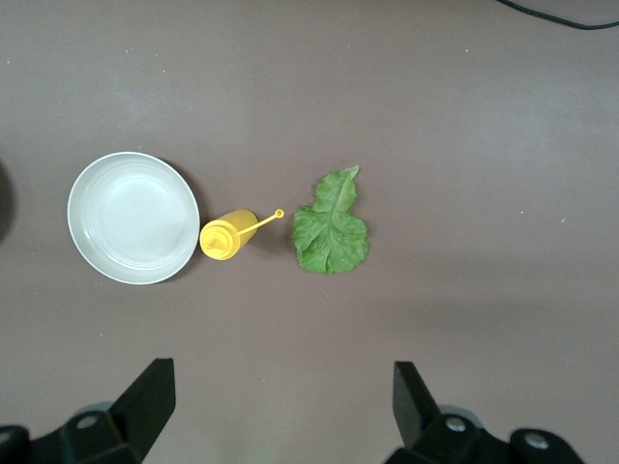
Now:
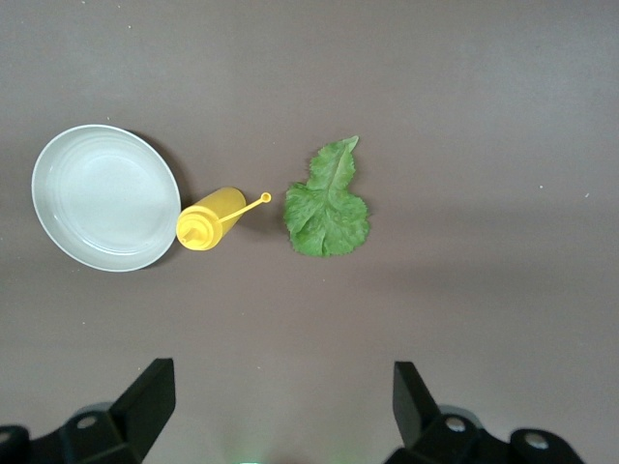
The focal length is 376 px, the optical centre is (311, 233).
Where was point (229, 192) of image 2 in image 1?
[244, 213]
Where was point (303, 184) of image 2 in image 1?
[309, 207]
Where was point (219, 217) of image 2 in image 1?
[237, 230]
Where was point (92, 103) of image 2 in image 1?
[126, 134]
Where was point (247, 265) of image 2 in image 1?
[256, 280]
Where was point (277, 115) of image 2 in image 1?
[287, 147]
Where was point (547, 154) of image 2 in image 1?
[526, 183]
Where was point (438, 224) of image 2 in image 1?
[431, 245]
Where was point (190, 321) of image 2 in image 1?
[201, 333]
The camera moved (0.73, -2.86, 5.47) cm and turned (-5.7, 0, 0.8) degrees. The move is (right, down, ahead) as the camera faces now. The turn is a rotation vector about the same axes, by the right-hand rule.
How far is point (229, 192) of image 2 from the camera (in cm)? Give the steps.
Same point in image 1: (244, 213)
Lens distortion: small
Corrected for the turn = (244, 213) rotated by (5.7, 0, -0.8) degrees = (243, 176)
Parallax in y = 176 − 192 = -16 px
Pixels from centre = 176 − 233 = -57 px
Depth = (focal length × move down − pixels from centre × move ahead) / parallax = (376 × (-2.86) − (-57) × 5.47) / (-16) = (-1075.36 − (-311.79)) / (-16) = -763.57 / (-16) = 47.7 cm
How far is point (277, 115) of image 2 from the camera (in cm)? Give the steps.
Same point in image 1: (287, 147)
Lens distortion: small
Corrected for the turn = (287, 147) rotated by (5.7, 0, -0.8) degrees = (285, 107)
Parallax in x = 285 − 277 = 8 px, too small to triangulate
Depth by eye ≈ 48.2 cm
